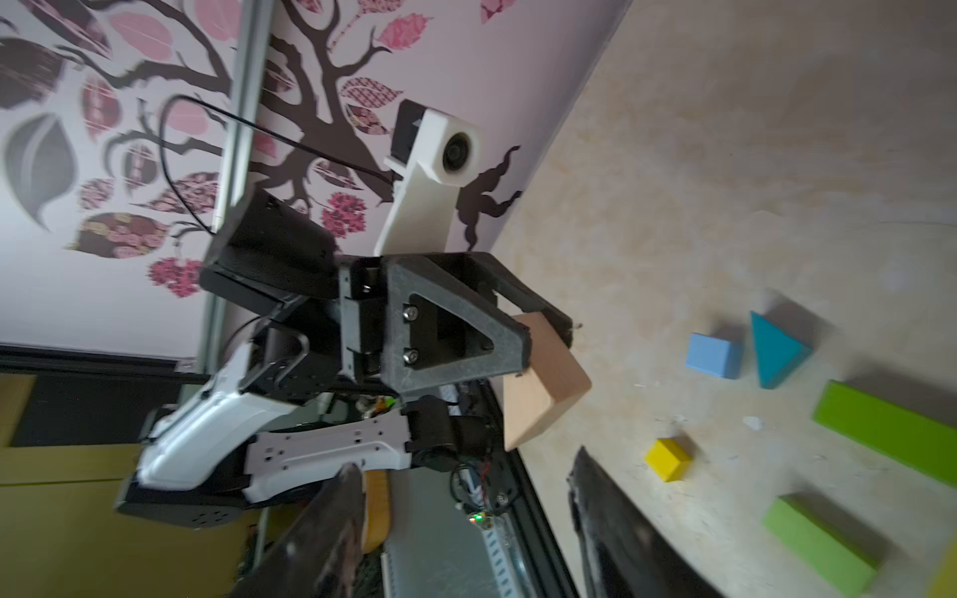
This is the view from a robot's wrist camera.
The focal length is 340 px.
Operator: How far laterally do the gripper fingers have to travel to be aligned with the short blue block @ (713, 354)?
A) left 0.208 meters
B) right 0.208 meters
Robot: B)
Operator: How far laterally do the gripper fingers have to travel to be aligned with the green bar @ (839, 561)?
A) left 0.234 meters
B) right 0.234 meters
Robot: B)
Operator: Report the distance the short blue block @ (713, 354) lies ahead of the fingertips along the gripper's heading.
A) 0.091 meters
B) 0.026 meters
C) 0.172 meters
D) 0.048 meters
Robot: C)
